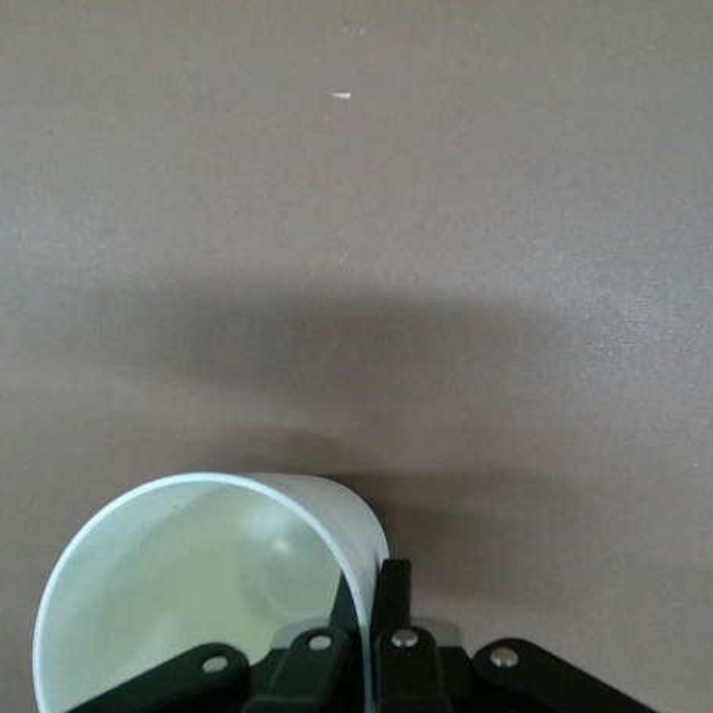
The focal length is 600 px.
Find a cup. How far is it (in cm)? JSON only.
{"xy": [197, 558], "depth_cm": 19.1}
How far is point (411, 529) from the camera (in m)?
0.200
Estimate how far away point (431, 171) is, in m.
0.191
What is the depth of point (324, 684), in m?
0.102
